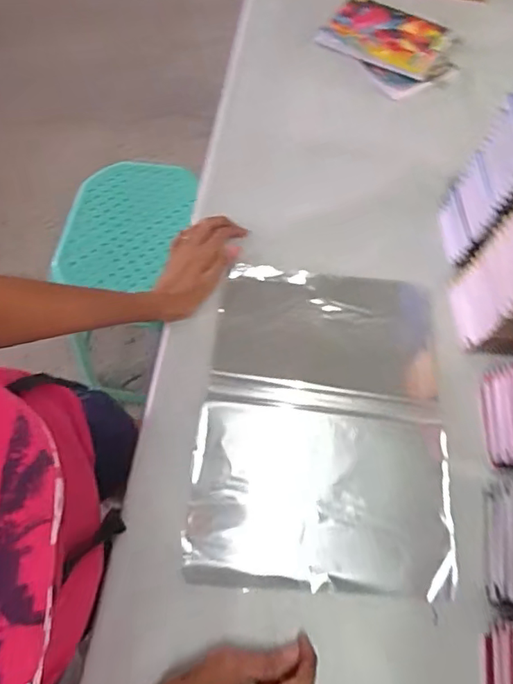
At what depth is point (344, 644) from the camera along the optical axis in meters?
0.543

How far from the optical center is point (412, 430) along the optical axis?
58.9 centimetres

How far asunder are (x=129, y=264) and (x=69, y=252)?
0.106 metres

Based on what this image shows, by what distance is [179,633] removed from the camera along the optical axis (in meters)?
0.537

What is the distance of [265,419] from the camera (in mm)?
590

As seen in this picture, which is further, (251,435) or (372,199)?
(372,199)

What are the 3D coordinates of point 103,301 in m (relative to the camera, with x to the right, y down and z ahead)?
(-0.161, -0.050, 0.554)

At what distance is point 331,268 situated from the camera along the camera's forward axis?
0.665 meters

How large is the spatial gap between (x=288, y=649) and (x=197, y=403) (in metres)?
0.220

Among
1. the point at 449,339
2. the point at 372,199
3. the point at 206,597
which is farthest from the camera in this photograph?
the point at 372,199

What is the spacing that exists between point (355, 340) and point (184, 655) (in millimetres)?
327

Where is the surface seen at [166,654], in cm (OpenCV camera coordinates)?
(-7.5, 24.9, 53.4)

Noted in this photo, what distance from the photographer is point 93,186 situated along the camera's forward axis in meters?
0.936

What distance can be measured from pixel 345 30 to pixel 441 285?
0.468 metres

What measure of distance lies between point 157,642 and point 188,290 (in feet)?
1.034

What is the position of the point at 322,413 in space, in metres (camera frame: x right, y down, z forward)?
(0.073, 0.066, 0.591)

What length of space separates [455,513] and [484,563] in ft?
0.148

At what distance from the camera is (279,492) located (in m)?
0.570

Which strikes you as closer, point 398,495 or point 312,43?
point 398,495

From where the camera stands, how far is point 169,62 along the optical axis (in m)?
1.913

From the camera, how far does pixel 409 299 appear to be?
0.623 meters

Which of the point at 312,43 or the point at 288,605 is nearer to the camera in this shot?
the point at 288,605

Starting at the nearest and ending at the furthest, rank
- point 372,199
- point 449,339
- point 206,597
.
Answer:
point 206,597 → point 449,339 → point 372,199
